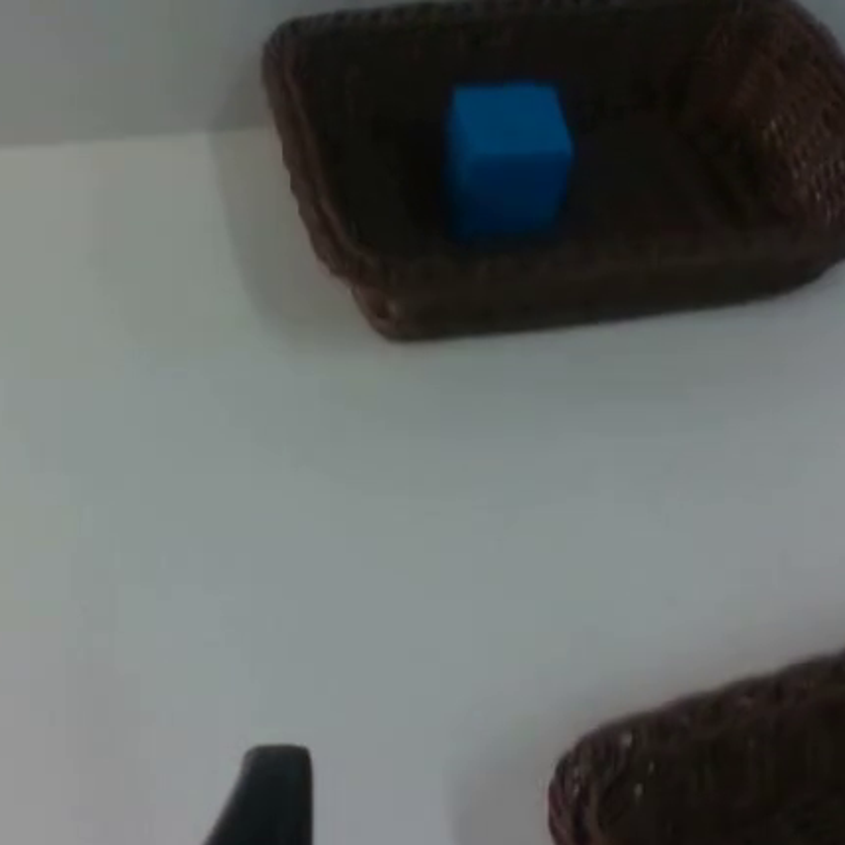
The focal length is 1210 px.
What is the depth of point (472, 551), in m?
0.52
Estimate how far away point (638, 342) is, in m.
0.59
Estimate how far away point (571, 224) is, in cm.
61.7
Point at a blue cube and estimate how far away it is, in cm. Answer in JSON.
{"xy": [510, 158], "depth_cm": 56.0}
